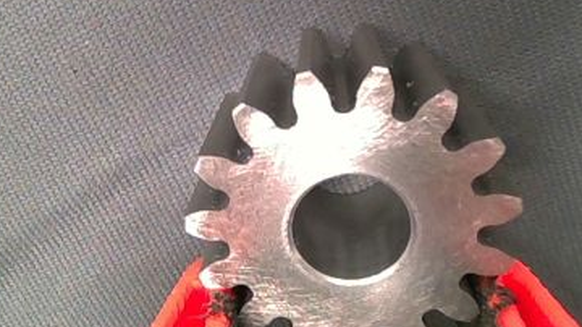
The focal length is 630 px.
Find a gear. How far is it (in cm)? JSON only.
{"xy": [374, 122], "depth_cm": 7.1}
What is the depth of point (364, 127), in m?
0.071
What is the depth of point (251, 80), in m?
0.081
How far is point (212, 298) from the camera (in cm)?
8.0
